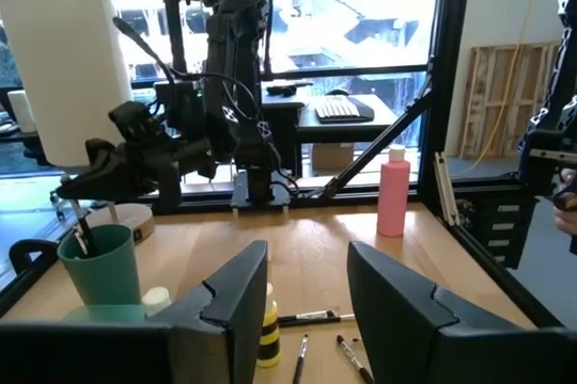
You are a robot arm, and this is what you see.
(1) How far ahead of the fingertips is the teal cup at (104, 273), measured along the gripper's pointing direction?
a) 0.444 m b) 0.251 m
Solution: b
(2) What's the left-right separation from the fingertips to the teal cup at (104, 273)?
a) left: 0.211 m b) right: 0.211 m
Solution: a
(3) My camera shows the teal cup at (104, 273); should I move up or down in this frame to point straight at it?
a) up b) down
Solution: b
